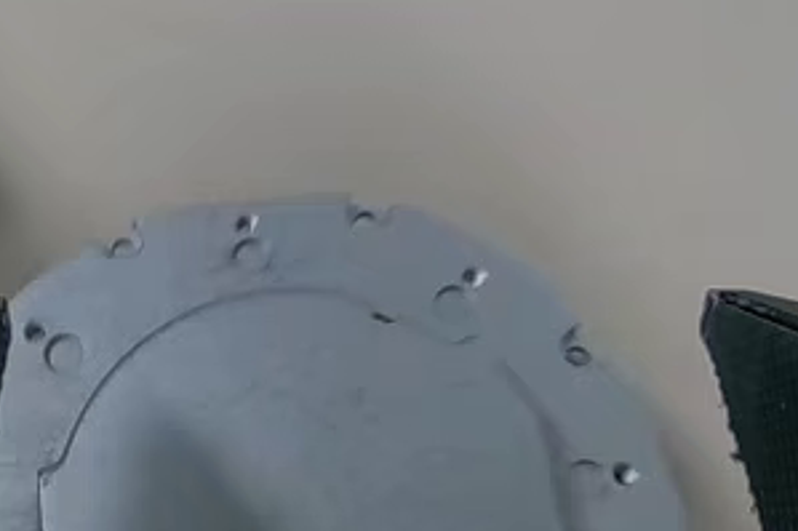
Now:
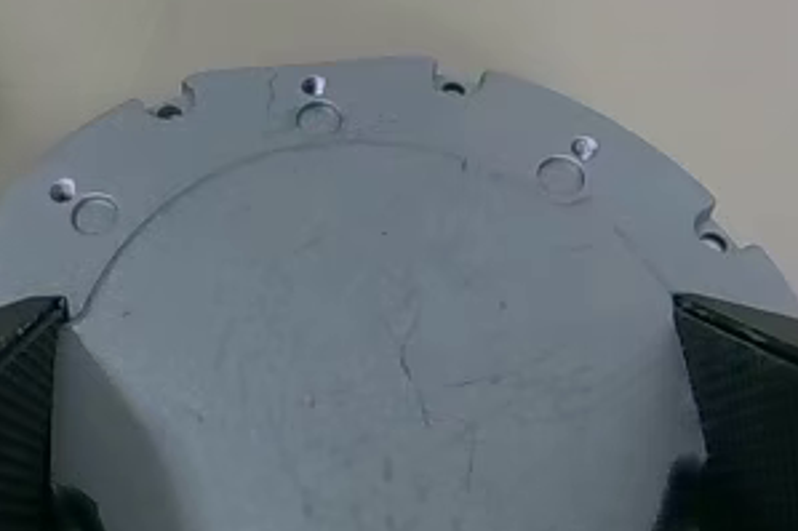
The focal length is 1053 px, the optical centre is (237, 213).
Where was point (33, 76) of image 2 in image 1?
hidden
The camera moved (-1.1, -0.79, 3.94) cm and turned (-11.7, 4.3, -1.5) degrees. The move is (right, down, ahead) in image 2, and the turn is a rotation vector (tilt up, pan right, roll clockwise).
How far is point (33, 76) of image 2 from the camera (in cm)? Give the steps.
Match in image 1: hidden, so can't triangulate
Depth ≈ 15.7 cm
